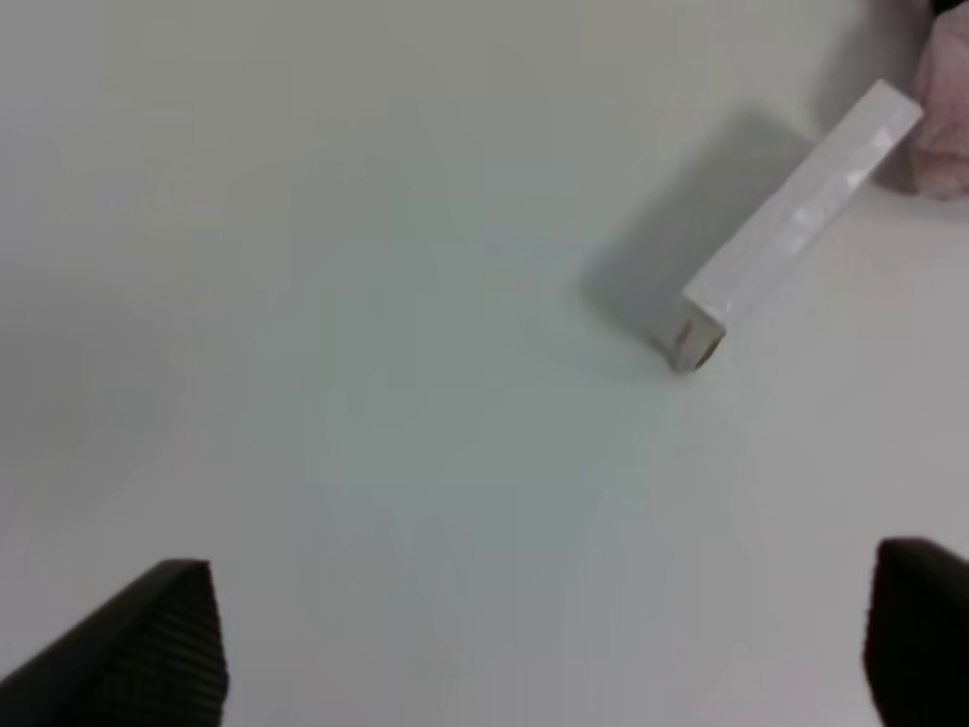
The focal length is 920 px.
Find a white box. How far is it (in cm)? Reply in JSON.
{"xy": [797, 229], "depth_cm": 44.2}
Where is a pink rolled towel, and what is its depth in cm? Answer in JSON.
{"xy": [944, 106], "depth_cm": 46.6}
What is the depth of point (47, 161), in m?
0.529
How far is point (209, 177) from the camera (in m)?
0.528
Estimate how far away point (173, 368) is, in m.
0.492
